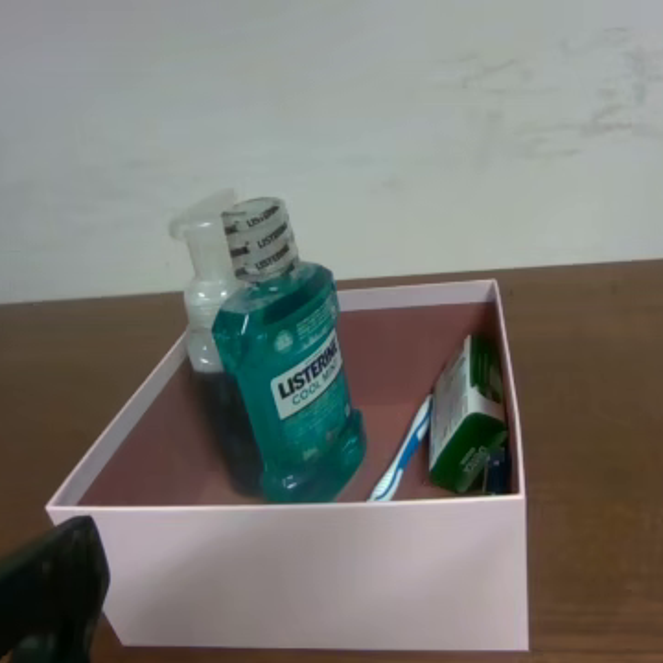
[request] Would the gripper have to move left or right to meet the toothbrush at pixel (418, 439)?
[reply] Right
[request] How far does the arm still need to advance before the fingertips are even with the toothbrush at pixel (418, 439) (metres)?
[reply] 0.251 m
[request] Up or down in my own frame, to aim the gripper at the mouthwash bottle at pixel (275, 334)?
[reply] Down
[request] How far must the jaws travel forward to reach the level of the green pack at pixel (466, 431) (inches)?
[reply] 7.8 in
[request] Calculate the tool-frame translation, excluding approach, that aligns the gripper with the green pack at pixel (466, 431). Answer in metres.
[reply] 0.040 m to the right, then 0.112 m down
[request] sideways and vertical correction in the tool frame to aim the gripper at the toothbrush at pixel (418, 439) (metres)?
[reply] 0.017 m to the right, then 0.154 m down
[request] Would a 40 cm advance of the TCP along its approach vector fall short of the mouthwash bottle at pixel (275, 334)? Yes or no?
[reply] No
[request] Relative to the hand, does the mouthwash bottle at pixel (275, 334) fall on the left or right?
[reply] Left
